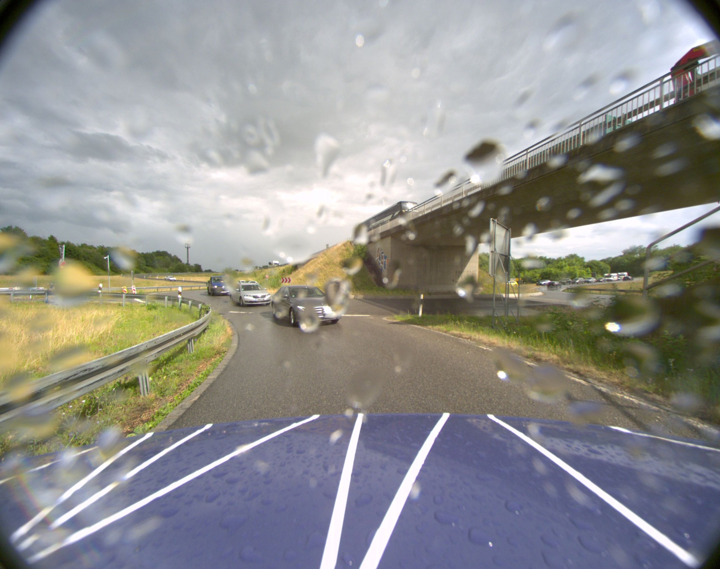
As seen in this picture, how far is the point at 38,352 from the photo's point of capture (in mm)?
5932

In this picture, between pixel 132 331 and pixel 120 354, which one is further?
pixel 132 331

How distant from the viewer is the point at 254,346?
275 inches

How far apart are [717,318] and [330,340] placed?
24.6ft

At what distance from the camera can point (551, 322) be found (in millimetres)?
7656

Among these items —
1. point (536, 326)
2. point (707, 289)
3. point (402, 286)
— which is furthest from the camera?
point (402, 286)

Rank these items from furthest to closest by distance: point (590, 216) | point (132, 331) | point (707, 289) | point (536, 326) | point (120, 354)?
point (590, 216) → point (132, 331) → point (536, 326) → point (120, 354) → point (707, 289)

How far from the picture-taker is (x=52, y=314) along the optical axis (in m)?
12.2

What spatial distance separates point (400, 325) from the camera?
32.8 feet

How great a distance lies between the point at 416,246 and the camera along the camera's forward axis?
26771 millimetres

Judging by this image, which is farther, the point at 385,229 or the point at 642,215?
the point at 385,229

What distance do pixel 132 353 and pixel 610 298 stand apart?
44.3 ft

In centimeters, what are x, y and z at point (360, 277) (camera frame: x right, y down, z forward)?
(-9, -101, 2648)

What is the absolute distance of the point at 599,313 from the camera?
758cm

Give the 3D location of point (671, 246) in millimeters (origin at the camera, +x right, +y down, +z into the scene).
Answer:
(5749, -751, 4682)

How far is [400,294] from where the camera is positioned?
20.7m

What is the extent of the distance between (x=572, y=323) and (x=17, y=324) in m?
21.0

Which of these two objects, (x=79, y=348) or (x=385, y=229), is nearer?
(x=79, y=348)

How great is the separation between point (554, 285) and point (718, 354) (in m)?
61.8

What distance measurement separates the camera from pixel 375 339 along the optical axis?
7.55 meters

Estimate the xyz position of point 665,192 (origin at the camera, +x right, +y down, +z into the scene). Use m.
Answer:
(12.40, -3.87, 10.32)

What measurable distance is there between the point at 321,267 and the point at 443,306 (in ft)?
55.7

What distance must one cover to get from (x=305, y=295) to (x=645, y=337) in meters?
10.2
